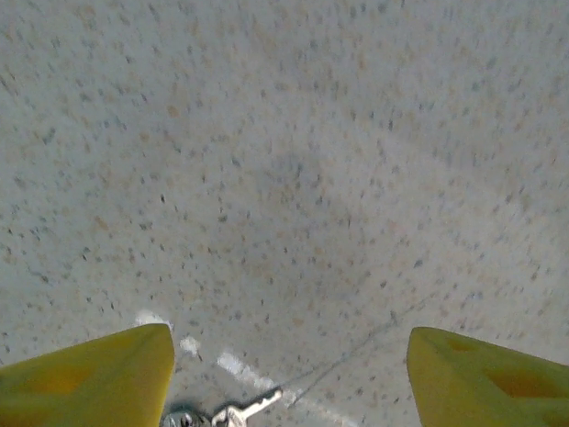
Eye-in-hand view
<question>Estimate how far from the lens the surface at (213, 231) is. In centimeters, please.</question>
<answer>Relative to the camera, the surface at (213, 231) sits at a depth of 16.4 cm.</answer>
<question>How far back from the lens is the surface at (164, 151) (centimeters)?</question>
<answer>The distance between the lens and the surface at (164, 151) is 16.0 cm.</answer>
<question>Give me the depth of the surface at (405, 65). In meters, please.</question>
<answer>Seen from the camera, the surface at (405, 65) lies at a depth of 0.156 m.</answer>
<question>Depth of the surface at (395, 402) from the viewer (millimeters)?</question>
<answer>The surface at (395, 402) appears at a camera distance of 171 mm.</answer>
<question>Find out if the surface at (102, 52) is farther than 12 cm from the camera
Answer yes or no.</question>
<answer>Yes</answer>
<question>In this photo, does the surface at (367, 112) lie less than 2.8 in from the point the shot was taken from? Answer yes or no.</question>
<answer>No</answer>
